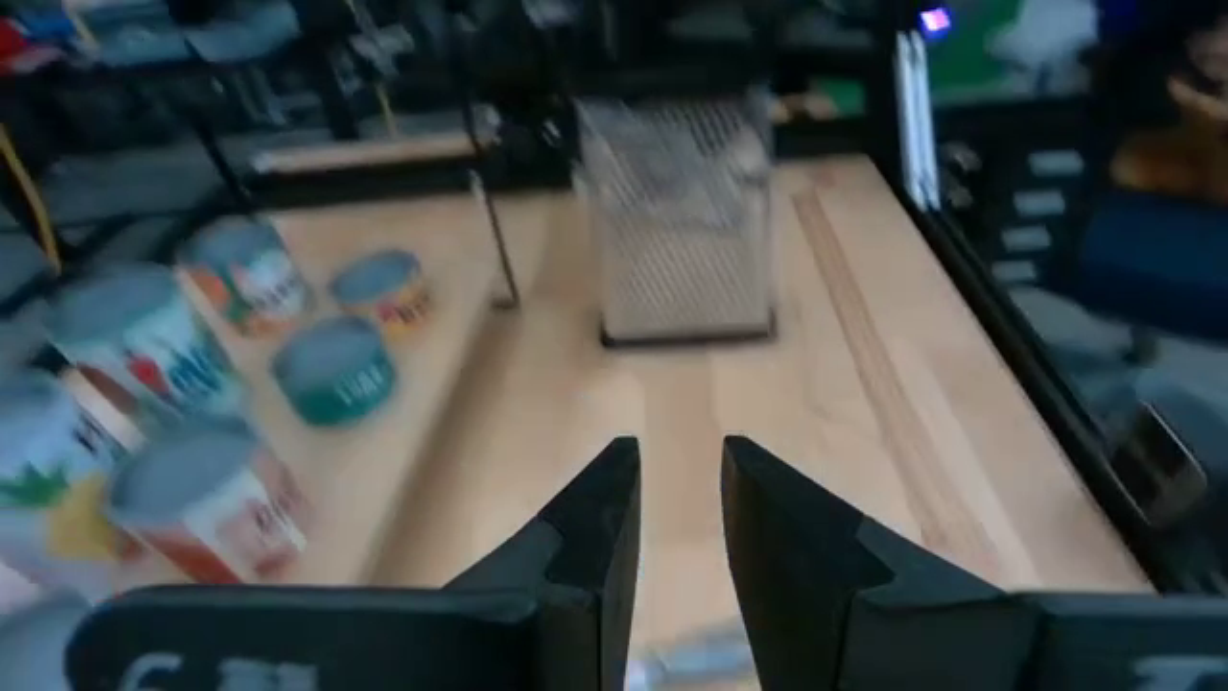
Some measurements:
The true width of the metal grater at pixel x=676, y=171 is 112 mm.
The estimated depth of the tomato can at pixel x=206, y=501 from the camera is 253 mm.
Judging from the image, the tomato can at pixel x=206, y=501 is about 81 mm long.
The depth of the metal grater at pixel x=676, y=171 is 373 mm.
